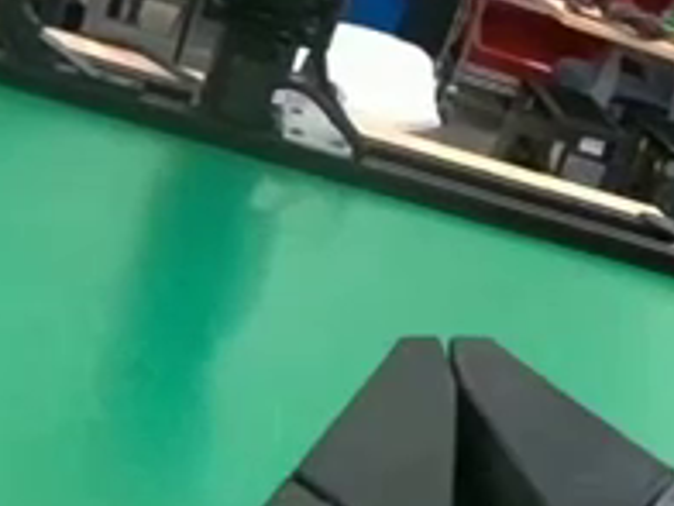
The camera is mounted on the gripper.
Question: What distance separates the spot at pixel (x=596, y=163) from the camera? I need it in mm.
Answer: 2941 mm

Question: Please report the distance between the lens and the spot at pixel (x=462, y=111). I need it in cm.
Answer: 350.5 cm

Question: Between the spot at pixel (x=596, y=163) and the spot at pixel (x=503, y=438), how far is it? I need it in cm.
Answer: 294.5 cm

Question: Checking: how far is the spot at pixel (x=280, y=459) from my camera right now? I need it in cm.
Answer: 42.6 cm

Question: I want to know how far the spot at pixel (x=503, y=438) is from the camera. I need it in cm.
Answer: 8.4 cm

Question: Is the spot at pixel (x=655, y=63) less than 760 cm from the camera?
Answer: Yes

